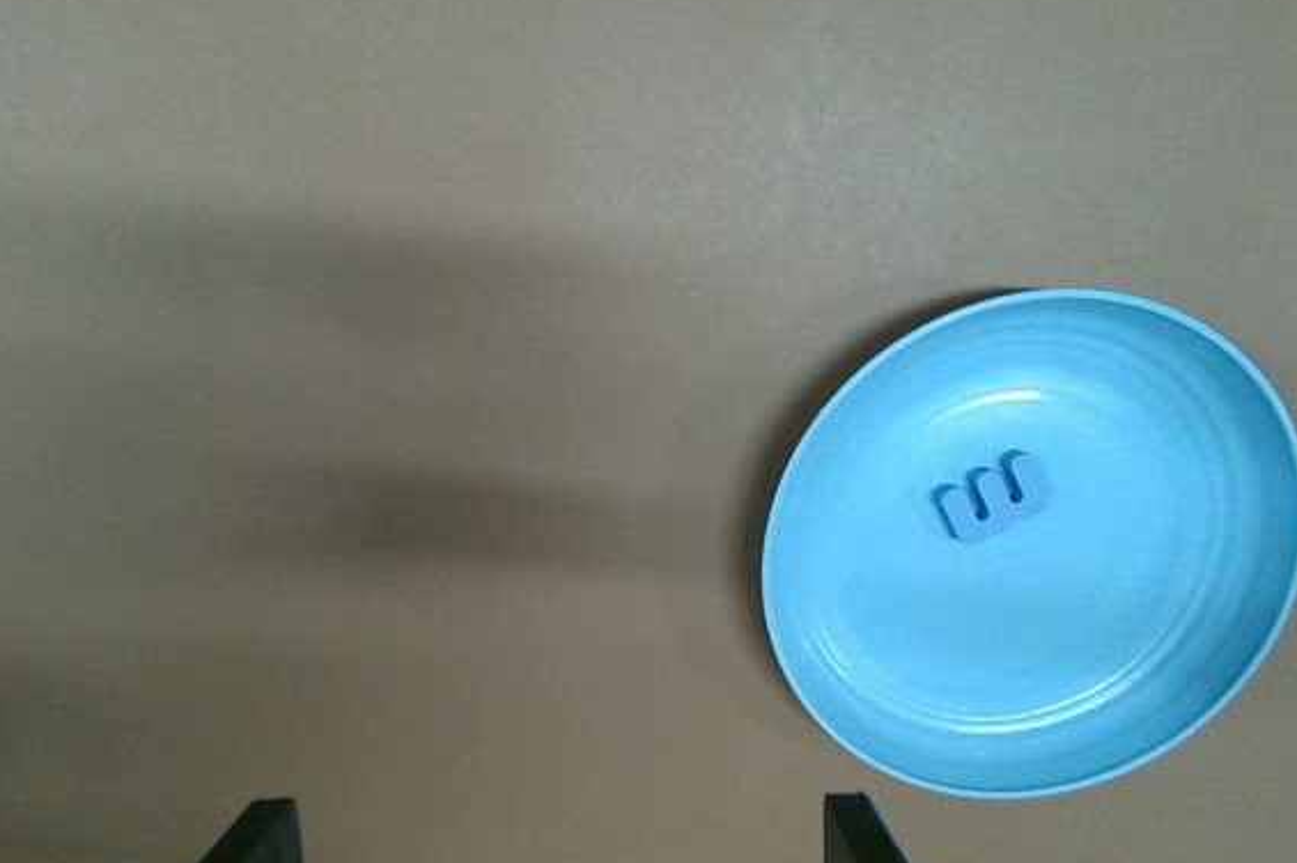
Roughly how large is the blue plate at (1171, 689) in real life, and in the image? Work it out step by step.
Actual size ≈ 19.6 cm
Edge pixels: (815, 720), (1256, 367)
Size in the image = sqrt((1256 - 815)^2 + (720 - 367)^2) = 565 px
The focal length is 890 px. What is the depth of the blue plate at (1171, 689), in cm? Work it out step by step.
Distance from the camera = focal length * actual size / size in the image = 890 * 19.6 / 565 = 30.9 cm
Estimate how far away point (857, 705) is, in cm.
34.7
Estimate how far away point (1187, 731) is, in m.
0.335
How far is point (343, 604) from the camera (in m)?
0.352
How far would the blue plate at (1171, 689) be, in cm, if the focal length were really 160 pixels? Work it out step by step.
Distance from the camera = focal length * actual size / size in the image = 160 * 19.6 / 565 = 5.6 cm
